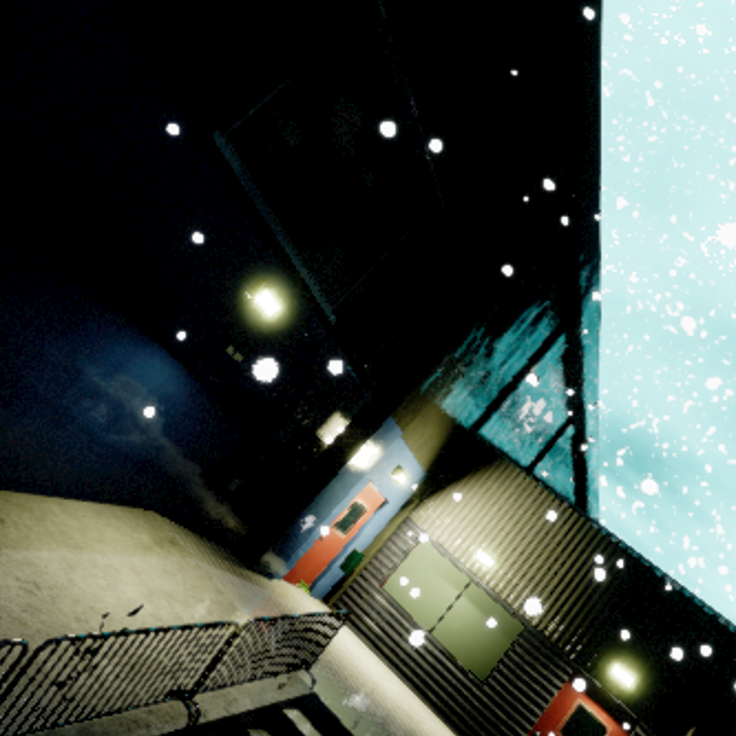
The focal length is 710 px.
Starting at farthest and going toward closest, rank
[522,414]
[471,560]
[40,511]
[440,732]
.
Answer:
[522,414], [471,560], [440,732], [40,511]

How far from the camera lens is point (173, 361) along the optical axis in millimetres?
9163

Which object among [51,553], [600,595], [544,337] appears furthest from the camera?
[544,337]

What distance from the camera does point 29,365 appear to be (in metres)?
7.80

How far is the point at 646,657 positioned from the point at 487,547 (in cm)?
387

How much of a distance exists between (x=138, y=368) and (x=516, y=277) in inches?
295

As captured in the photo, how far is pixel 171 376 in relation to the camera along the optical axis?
9.29m

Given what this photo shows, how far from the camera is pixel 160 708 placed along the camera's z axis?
6.74m

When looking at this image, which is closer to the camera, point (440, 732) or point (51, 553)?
point (51, 553)

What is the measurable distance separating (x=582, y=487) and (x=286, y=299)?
20.9 metres

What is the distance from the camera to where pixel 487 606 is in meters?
15.0

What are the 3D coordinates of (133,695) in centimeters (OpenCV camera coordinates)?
(-200, 288, 669)

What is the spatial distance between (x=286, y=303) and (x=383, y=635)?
28.1 feet

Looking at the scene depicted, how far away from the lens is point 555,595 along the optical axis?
14598 mm

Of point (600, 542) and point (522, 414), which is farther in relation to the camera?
point (522, 414)

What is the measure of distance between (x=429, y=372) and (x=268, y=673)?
6.48 meters

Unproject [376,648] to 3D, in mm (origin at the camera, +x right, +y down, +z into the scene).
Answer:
(304, 5922, 15237)

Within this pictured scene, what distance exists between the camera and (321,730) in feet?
27.8

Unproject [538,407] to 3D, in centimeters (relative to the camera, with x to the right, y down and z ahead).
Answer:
(490, 114, 1952)

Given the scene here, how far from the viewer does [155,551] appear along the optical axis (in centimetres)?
946

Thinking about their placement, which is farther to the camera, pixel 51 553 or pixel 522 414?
pixel 522 414

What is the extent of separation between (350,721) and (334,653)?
3117 mm

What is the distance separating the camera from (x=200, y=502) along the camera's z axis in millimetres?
11219
